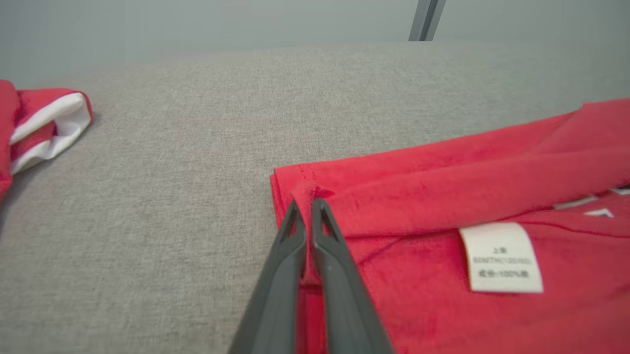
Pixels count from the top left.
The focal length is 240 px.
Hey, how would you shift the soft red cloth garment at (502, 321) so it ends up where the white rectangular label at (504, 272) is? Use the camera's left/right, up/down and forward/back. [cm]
right 0.5 cm, up 1.7 cm, forward 0.6 cm

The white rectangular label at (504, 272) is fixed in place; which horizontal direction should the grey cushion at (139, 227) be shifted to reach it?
right

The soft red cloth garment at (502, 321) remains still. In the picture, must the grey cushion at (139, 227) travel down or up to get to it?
down

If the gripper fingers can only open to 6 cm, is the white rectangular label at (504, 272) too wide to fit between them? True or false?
false

